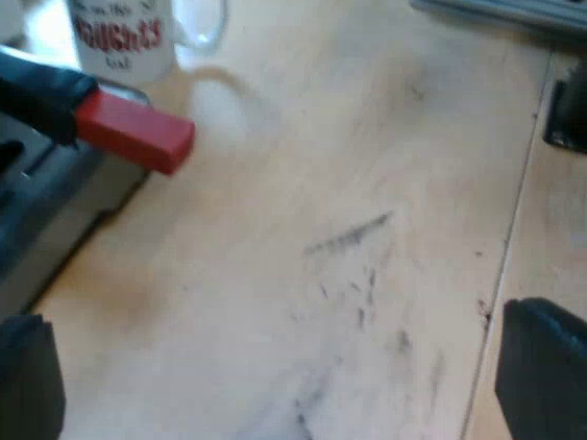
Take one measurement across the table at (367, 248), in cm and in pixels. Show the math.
Real span ≈ 24.0 cm
Edges: (138, 193), (496, 279)
Span in the image = sqrt((496 - 138)^2 + (279 - 193)^2) = 368 px
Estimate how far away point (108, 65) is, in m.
0.488
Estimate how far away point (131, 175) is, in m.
0.412
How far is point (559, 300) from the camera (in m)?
0.390
